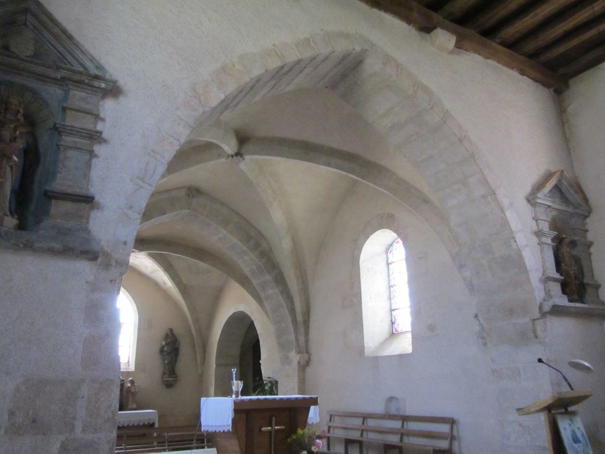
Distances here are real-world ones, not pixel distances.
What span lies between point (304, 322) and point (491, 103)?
16.1 ft

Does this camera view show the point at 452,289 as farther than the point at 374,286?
No

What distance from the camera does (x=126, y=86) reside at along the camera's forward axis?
11.1 ft

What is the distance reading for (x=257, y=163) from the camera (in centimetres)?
764

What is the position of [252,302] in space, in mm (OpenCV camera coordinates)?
(-1101, 1665, 11906)

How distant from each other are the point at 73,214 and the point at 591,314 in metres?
4.86

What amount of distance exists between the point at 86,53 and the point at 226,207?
19.0ft

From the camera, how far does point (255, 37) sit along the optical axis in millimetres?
4059

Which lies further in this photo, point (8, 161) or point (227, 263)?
point (227, 263)

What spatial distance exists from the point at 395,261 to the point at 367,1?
164 inches

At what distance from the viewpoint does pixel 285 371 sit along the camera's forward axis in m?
9.19

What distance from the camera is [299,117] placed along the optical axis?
664cm

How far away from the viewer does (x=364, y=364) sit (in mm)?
7836

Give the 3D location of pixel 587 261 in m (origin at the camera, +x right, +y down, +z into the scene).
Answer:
(3.00, 0.37, 5.70)

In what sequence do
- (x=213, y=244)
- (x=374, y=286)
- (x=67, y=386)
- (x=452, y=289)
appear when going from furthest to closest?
(x=213, y=244)
(x=374, y=286)
(x=452, y=289)
(x=67, y=386)

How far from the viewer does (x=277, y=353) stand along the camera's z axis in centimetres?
1098

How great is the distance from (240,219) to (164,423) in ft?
23.6

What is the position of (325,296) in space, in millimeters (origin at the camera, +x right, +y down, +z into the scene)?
(383, 1132, 8852)

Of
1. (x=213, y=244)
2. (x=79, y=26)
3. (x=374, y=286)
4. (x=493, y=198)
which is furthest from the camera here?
(x=213, y=244)

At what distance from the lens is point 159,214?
8.50 meters

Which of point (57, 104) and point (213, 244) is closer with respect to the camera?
point (57, 104)

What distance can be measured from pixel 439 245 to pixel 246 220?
351 cm

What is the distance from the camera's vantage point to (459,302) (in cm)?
655
